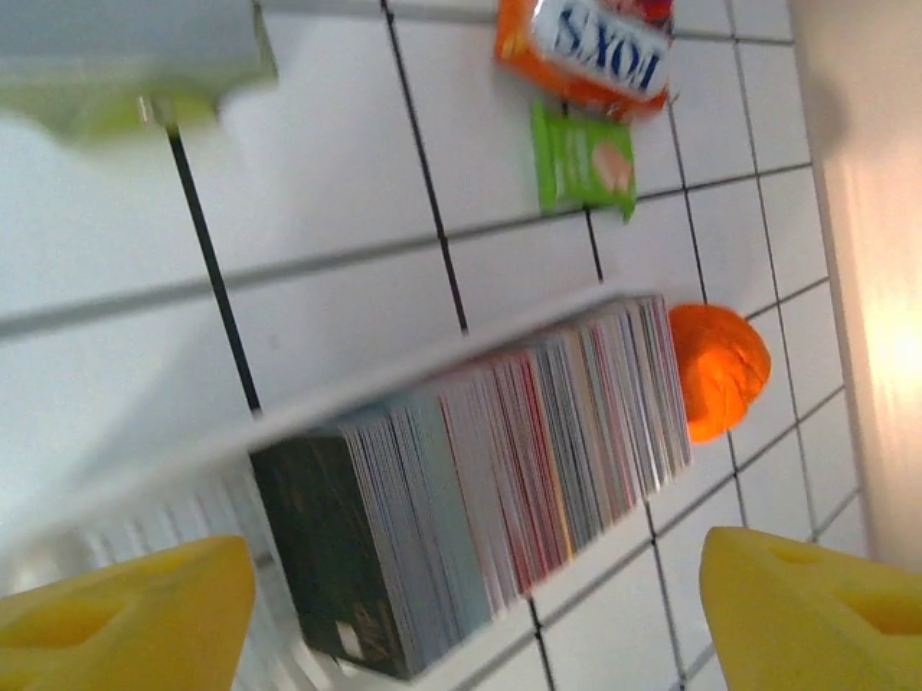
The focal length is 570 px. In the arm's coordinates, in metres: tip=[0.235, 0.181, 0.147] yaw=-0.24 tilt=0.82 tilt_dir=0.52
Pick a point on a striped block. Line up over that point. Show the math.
Striped block: at (504, 490)
Spot straight below the gripper: (237, 474)
Error right in the image ≈ 0.075 m
Error up in the image ≈ -0.007 m
Image right, in the arm's axes = (cos(yaw), sin(yaw)) = (cos(-0.24), sin(-0.24)) = (0.971, -0.238)
Image up, in the arm's axes = (-sin(yaw), cos(yaw)) = (0.238, 0.971)
Move = error right × image right + error up × image up = 0.075 × (0.971, -0.238) + (-0.007) × (0.238, 0.971) = (0.071, -0.025) m
Target = tip + move = (0.235, 0.181) + (0.071, -0.025) = (0.306, 0.156) m
Distance to move = √(0.071² + (-0.025)²) = 0.075 m
Already lined up (within 0.02 m)? 0.075 ≥ 0.02, so no
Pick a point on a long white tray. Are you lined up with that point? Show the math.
Long white tray: at (421, 357)
Spot straight below the gripper: (237, 474)
Error right in the image ≈ 0.077 m
Error up in the image ≈ 0.043 m
Image right, in the arm's axes = (cos(yaw), sin(yaw)) = (cos(-0.24), sin(-0.24)) = (0.971, -0.238)
Image up, in the arm's axes = (-sin(yaw), cos(yaw)) = (0.238, 0.971)
Move = error right × image right + error up × image up = 0.077 × (0.971, -0.238) + 0.043 × (0.238, 0.971) = (0.085, 0.023) m
Target = tip + move = (0.235, 0.181) + (0.085, 0.023) = (0.320, 0.204) m
Distance to move = √(0.085² + 0.023²) = 0.088 m
Lined up (within 0.02 m)? 0.088 ≥ 0.02, so no
